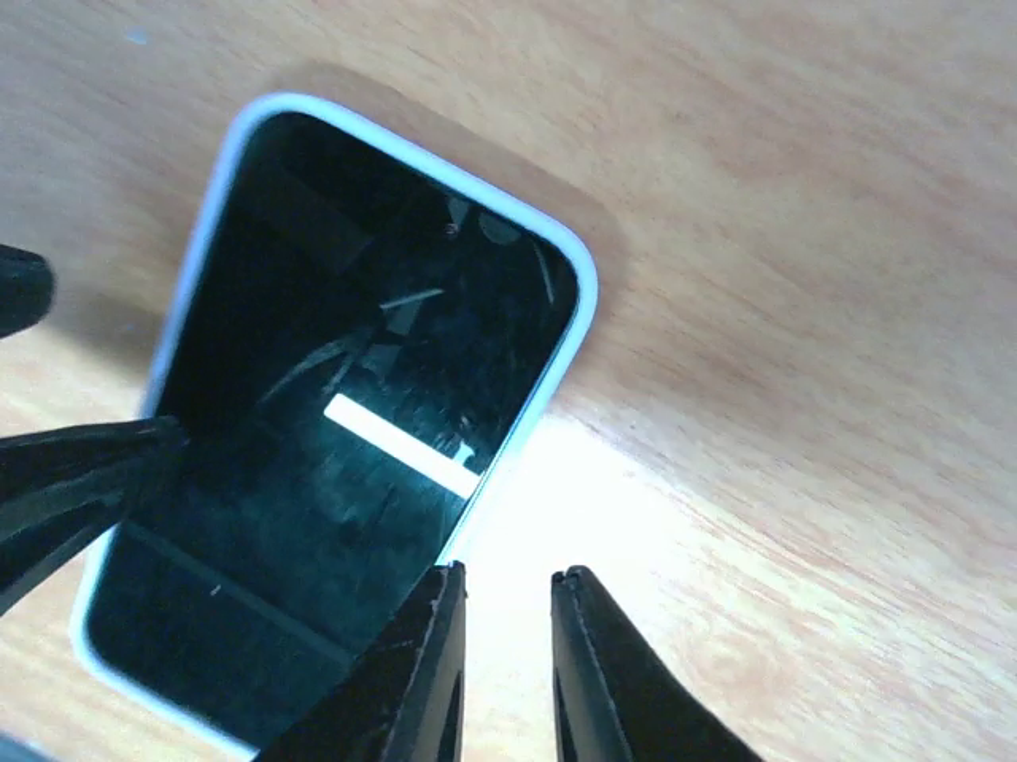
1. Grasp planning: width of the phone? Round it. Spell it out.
Seven centimetres
